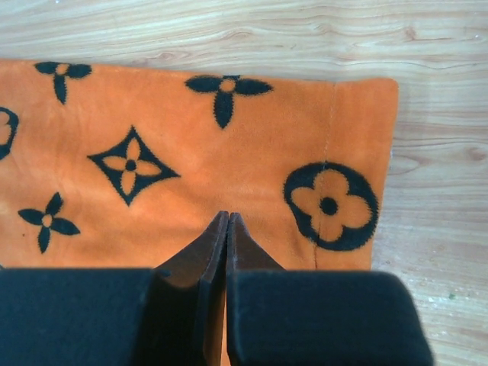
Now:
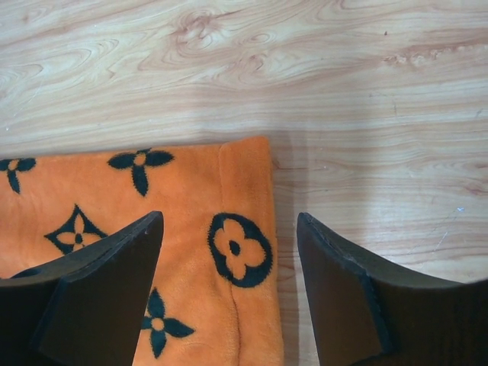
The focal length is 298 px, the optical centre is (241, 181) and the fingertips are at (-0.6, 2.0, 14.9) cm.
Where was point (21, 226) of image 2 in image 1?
[60, 142]
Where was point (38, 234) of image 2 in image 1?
[80, 153]
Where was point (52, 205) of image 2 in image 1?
[102, 123]
